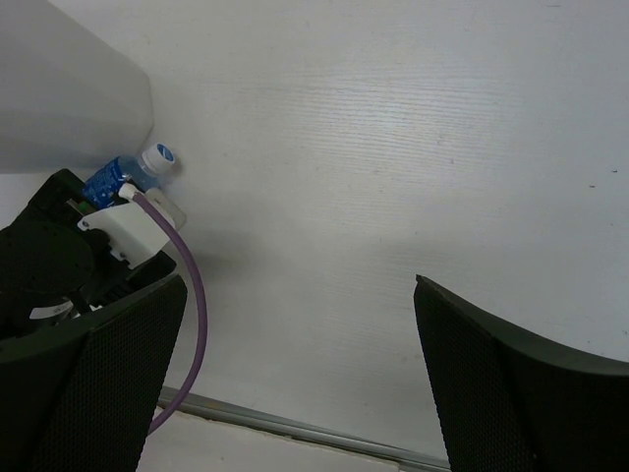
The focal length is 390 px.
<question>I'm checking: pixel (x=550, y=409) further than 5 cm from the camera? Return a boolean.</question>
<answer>True</answer>
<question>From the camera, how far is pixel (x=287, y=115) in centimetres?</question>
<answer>Looks like 43.5 cm.</answer>
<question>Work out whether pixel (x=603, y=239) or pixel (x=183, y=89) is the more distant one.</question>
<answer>It would be pixel (x=183, y=89).</answer>
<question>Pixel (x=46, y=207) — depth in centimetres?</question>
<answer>About 33.5 cm from the camera.</answer>
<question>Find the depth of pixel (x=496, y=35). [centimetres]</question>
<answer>37.0 cm, roughly.</answer>
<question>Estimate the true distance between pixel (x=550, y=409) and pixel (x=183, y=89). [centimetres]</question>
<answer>I'd say 50.2 cm.</answer>
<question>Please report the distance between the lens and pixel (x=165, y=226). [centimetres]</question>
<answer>It's 30.8 cm away.</answer>
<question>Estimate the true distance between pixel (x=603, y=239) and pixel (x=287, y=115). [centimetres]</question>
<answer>I get 34.2 cm.</answer>
